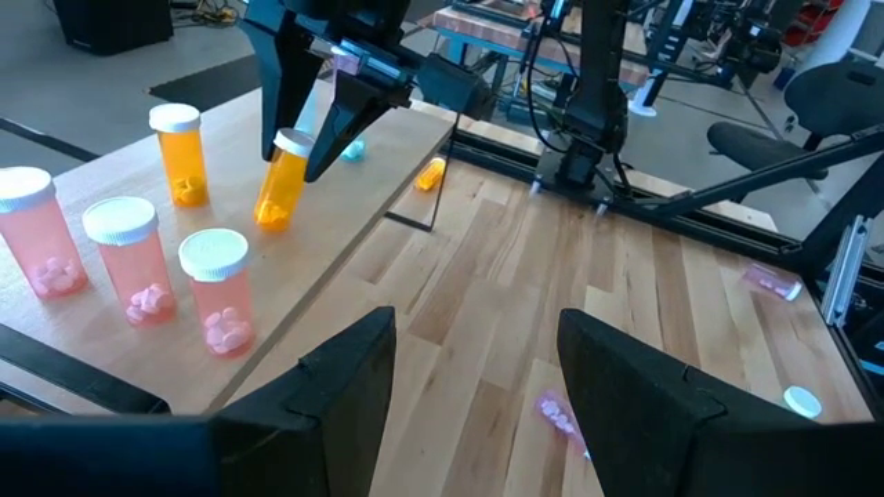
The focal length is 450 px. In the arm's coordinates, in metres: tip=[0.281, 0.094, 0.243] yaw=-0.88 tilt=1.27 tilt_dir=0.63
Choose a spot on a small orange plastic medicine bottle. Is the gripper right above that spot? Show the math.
Small orange plastic medicine bottle: pixel (279, 182)
Spot straight below the gripper: below the image
Offset right in the image: about -0.102 m
Offset up in the image: about 0.171 m
Image right, in the arm's axes = (cos(yaw), sin(yaw)) = (cos(-0.88), sin(-0.88)) = (0.637, -0.771)
Image up, in the arm's axes = (-sin(yaw), cos(yaw)) = (0.771, 0.637)
Move = offset right * image right + offset up * image up = -0.102 * (0.637, -0.771) + 0.171 * (0.771, 0.637) = (0.067, 0.188) m
Goal = tip + move = (0.281, 0.094) + (0.067, 0.188) = (0.348, 0.282) m
Distance to move = sqrt(0.067^2 + 0.188^2) = 0.200 m
Lined up (within 0.02 m)? 0.200 >= 0.02, so no
